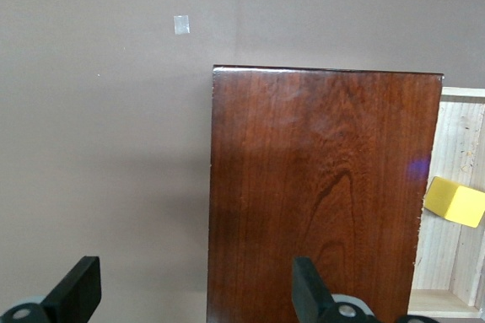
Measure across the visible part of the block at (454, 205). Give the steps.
True span ≈ 5.1 cm
Opposite edges: (449, 220), (462, 184)
Span in the image = √((462 - 449)² + (220 - 184)²) = 38 px
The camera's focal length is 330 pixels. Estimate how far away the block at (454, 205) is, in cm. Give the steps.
Depth = focal length × true span / span in the image = 330 × 5.1 / 38 = 44.3 cm
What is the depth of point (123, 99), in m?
0.568
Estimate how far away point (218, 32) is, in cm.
55.0
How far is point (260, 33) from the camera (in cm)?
55.1
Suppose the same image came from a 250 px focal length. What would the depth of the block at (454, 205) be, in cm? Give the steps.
Depth = focal length × true span / span in the image = 250 × 5.1 / 38 = 33.6 cm
